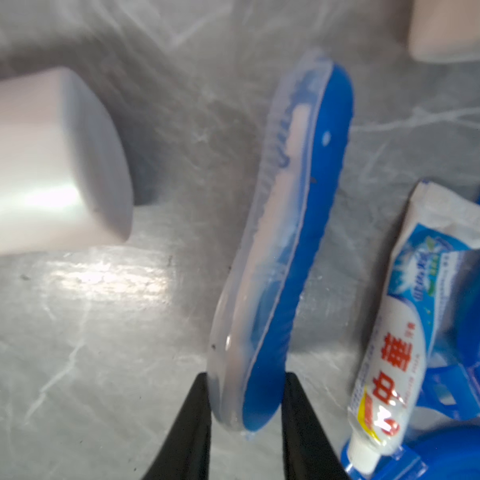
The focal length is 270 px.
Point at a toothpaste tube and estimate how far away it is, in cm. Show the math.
Location: (448, 225)
Endpoints: (351, 424), (469, 201)
Size in pixels = √((469 − 351)² + (424 − 201)²) = 252 px
Physical size ≈ 8.7 cm
Distance from the camera = focal length × physical size ÷ size in pixels = 270 × 8.7 ÷ 252 = 9.3 cm
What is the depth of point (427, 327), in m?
0.090
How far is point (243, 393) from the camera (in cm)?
7.7
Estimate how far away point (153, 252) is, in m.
0.091
